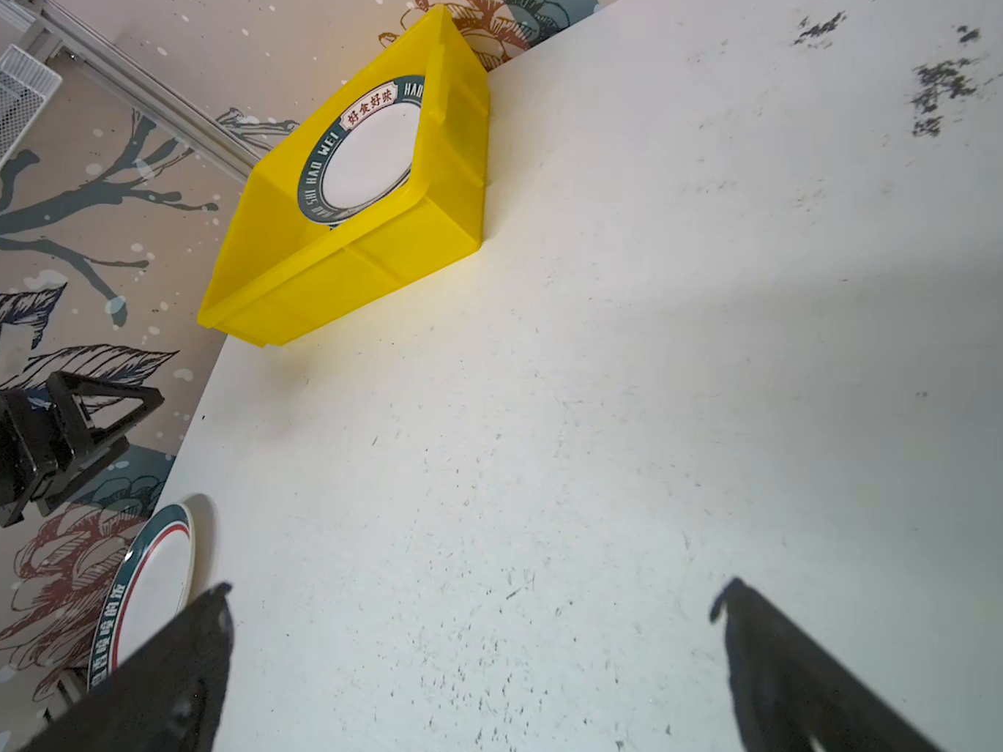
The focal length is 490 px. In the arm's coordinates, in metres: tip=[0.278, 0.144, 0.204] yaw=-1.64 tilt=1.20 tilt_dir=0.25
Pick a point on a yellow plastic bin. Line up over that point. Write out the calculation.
Yellow plastic bin: at (308, 259)
Spot straight below the gripper: (744, 663)
Gap right in the image ≈ -0.263 m
Gap up in the image ≈ 0.303 m
Image right, in the arm's axes = (cos(yaw), sin(yaw)) = (cos(-1.64), sin(-1.64)) = (-0.069, -0.998)
Image up, in the arm's axes = (-sin(yaw), cos(yaw)) = (0.998, -0.069)
Move = gap right × image right + gap up × image up = -0.263 × (-0.069, -0.998) + 0.303 × (0.998, -0.069) = (0.321, 0.242) m
Target = tip + move = (0.278, 0.144) + (0.321, 0.242) = (0.599, 0.386) m
Length of the move = √(0.321² + 0.242²) = 0.402 m
Already lined up (within 0.02 m)? 0.402 ≥ 0.02, so no
